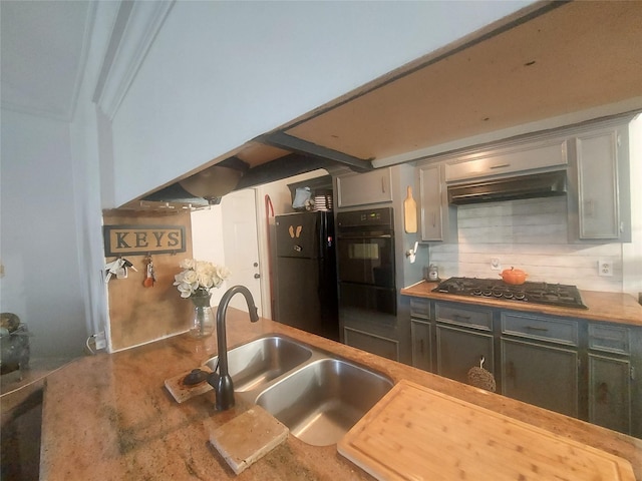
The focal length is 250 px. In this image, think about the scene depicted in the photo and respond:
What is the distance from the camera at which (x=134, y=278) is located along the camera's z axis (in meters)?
1.30

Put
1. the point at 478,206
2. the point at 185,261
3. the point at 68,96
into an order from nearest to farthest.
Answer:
the point at 185,261
the point at 68,96
the point at 478,206

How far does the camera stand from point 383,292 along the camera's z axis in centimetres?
208

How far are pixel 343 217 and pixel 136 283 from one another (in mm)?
1620

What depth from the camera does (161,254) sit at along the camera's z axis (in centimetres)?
141

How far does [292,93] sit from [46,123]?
2.51m

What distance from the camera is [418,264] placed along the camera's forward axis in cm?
222

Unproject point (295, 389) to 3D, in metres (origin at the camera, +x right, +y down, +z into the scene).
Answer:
(-0.10, 0.61, 1.00)

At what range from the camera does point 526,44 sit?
0.30 m

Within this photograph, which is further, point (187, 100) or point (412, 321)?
point (412, 321)

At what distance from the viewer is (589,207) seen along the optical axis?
4.91 ft

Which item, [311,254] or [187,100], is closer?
[187,100]

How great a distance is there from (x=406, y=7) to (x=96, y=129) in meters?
1.45

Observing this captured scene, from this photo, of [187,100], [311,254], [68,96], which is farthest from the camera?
[311,254]

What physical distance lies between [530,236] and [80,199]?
3.30 m

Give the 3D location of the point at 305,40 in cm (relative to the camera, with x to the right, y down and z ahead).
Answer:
(-2, -31, 38)

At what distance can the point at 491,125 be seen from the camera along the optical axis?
52 cm

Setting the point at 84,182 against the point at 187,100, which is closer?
the point at 187,100

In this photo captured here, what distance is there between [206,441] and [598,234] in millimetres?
2224

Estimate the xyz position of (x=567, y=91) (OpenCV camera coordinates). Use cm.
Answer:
(40, -24, 40)

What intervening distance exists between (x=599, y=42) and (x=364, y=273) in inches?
77.8

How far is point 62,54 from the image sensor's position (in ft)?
4.08

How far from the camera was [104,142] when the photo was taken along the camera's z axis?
1.14 metres
